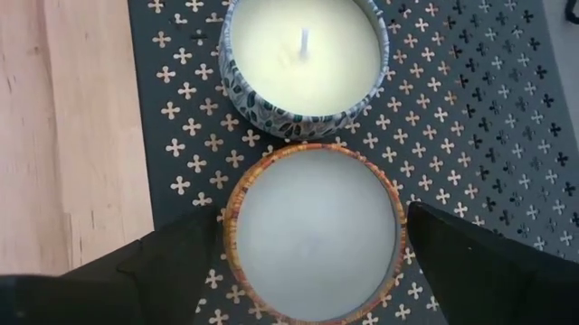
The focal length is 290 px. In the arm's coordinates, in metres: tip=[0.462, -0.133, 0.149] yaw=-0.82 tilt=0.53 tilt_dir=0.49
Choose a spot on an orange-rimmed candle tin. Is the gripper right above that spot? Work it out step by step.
Orange-rimmed candle tin: pixel (311, 236)
Spot straight below the gripper: (314, 214)
Error right in the picture ≈ -0.004 m
Error up in the picture ≈ -0.007 m
Picture right, in the arm's axes = (cos(yaw), sin(yaw)) = (cos(-0.82), sin(-0.82)) = (0.682, -0.731)
Picture up, in the arm's axes = (-sin(yaw), cos(yaw)) = (0.731, 0.682)
Move = error right * picture right + error up * picture up = -0.004 * (0.682, -0.731) + (-0.007) * (0.731, 0.682) = (-0.008, -0.002) m
Goal = tip + move = (0.462, -0.133) + (-0.008, -0.002) = (0.454, -0.135) m
Distance to move = sqrt((-0.008)^2 + (-0.002)^2) = 0.008 m
Lined up (within 0.02 m)? 0.008 < 0.02, so yes
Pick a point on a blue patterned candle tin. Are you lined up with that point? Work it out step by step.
Blue patterned candle tin: pixel (304, 54)
Spot straight below the gripper: (314, 214)
Error right in the picture ≈ -0.006 m
Error up in the picture ≈ 0.056 m
Picture right, in the arm's axes = (cos(yaw), sin(yaw)) = (cos(-0.82), sin(-0.82)) = (0.682, -0.731)
Picture up, in the arm's axes = (-sin(yaw), cos(yaw)) = (0.731, 0.682)
Move = error right * picture right + error up * picture up = -0.006 * (0.682, -0.731) + 0.056 * (0.731, 0.682) = (0.037, 0.043) m
Goal = tip + move = (0.462, -0.133) + (0.037, 0.043) = (0.499, -0.090) m
Distance to move = sqrt(0.037^2 + 0.043^2) = 0.057 m
Lined up (within 0.02 m)? 0.057 >= 0.02, so no
